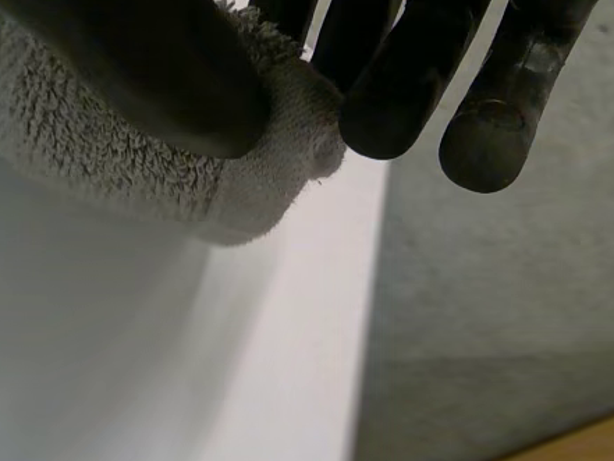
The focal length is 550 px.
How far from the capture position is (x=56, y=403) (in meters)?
0.208

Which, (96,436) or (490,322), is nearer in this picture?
(96,436)

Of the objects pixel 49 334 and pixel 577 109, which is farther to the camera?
pixel 577 109

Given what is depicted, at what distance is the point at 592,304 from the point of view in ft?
2.442

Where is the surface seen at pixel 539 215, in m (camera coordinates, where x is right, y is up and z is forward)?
(0.289, 0.019, 0.680)

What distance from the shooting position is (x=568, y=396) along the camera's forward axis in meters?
0.863

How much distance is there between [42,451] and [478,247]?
0.624 meters

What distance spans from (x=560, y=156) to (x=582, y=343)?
12.27 inches

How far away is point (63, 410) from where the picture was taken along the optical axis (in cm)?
20.9

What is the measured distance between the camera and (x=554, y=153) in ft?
2.051

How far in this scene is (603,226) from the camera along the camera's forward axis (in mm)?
669

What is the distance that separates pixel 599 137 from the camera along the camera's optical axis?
601mm

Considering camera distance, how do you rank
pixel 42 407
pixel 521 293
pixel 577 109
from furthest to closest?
pixel 521 293 → pixel 577 109 → pixel 42 407

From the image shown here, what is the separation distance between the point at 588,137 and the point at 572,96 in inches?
2.13

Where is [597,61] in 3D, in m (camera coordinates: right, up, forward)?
(0.300, 0.174, 0.552)

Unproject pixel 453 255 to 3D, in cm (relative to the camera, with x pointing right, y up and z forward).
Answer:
(19.8, -3.3, 74.8)

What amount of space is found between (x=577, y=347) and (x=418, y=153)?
0.386m

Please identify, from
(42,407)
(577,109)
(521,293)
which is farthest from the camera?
(521,293)

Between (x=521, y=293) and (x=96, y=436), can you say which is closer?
(x=96, y=436)

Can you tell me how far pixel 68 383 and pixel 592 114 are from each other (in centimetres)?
57.9

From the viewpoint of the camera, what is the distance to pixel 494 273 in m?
0.750

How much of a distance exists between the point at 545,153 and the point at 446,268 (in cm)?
21.2

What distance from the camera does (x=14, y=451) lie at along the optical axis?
19.1 centimetres
